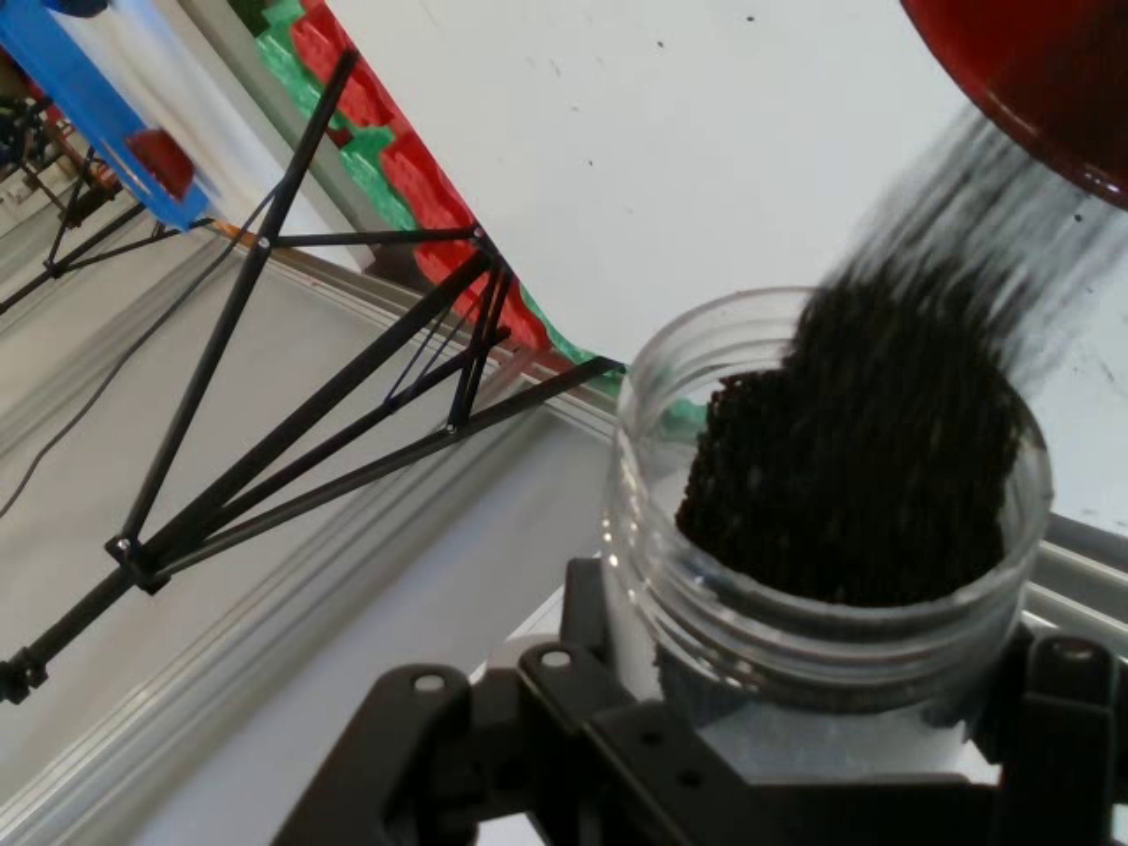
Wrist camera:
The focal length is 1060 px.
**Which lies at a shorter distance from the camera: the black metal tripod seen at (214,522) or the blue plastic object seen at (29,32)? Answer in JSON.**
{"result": "black metal tripod"}

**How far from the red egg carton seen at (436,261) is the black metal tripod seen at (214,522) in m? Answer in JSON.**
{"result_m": 0.456}

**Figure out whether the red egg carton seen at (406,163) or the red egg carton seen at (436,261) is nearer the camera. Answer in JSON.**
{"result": "red egg carton seen at (406,163)"}

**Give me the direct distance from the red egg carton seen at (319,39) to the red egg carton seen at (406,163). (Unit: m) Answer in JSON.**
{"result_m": 0.139}

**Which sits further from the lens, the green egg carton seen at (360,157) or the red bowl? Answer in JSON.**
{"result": "green egg carton"}

